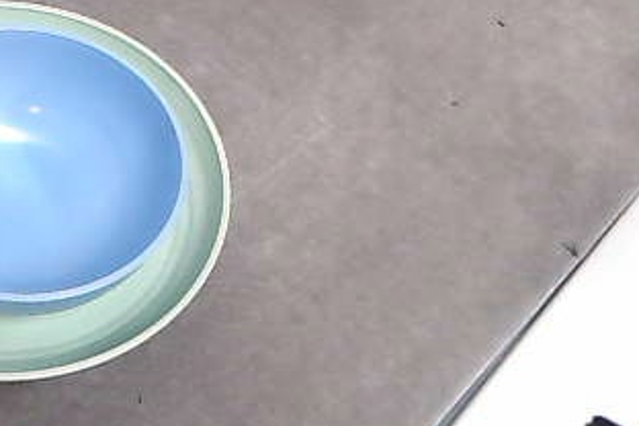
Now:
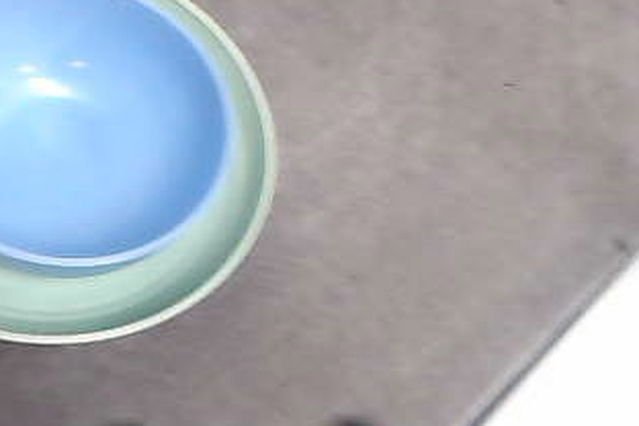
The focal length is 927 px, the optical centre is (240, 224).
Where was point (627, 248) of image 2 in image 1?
[579, 252]
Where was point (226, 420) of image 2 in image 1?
out of view
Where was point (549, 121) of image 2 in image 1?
[497, 137]
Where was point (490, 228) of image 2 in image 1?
[445, 242]
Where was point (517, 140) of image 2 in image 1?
[466, 156]
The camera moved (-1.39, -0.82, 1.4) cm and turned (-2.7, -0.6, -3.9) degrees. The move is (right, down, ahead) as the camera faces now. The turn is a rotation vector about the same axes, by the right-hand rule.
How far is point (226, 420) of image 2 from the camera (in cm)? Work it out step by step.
Match in image 1: out of view, so can't triangulate
Depth ≈ 38.7 cm
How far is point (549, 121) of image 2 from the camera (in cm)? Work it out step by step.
Match in image 1: (497, 137)
Lens distortion: small
Corrected for the turn = (497, 137) rotated by (2.7, 0.6, 3.9) degrees = (516, 111)
Shift in x = 516 - 549 = -33 px
Pixels from centre = 516 - 240 = 276 px
Depth = (focal length × move right - pixels from centre × move ahead) / shift = (927 × (-1.39) - 276 × 1.4) / (-33) = (-1288.53 - 386.4) / (-33) = -1674.93 / (-33) = 50.8 cm
